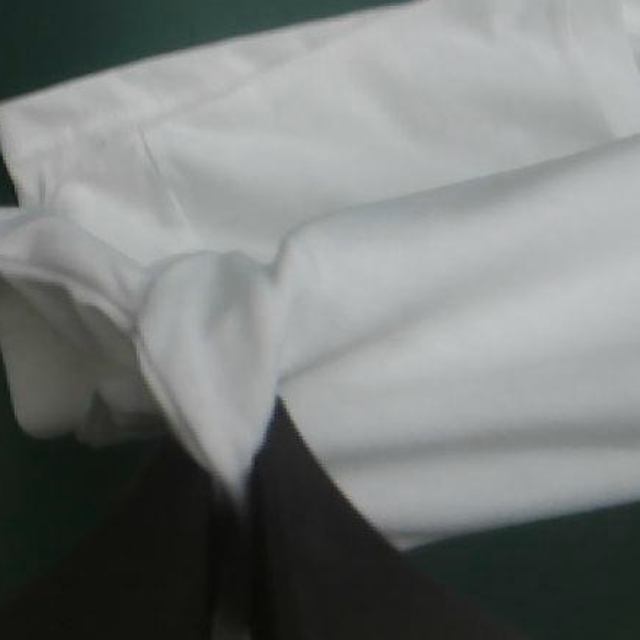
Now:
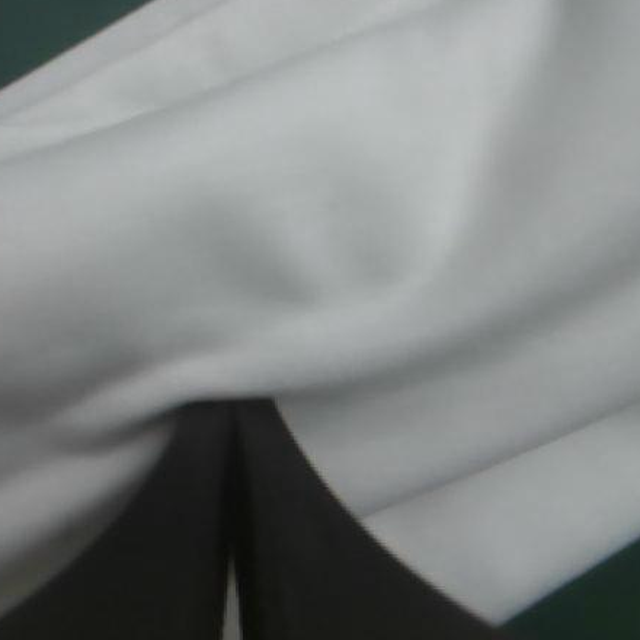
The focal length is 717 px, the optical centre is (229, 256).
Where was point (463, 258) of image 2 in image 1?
out of view
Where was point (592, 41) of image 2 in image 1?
out of view
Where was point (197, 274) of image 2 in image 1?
out of view
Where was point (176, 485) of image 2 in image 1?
on the gripper
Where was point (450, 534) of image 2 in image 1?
out of view
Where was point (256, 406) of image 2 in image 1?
on the gripper
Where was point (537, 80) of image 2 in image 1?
out of view
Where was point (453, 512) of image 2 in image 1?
out of view
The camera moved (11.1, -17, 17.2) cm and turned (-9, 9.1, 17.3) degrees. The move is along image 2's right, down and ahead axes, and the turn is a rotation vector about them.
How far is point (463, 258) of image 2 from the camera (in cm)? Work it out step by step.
In image 1: out of view, so can't triangulate
Depth by eye ≈ 11.6 cm
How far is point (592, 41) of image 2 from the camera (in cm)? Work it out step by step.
In image 1: out of view, so can't triangulate
Depth by eye ≈ 12.4 cm
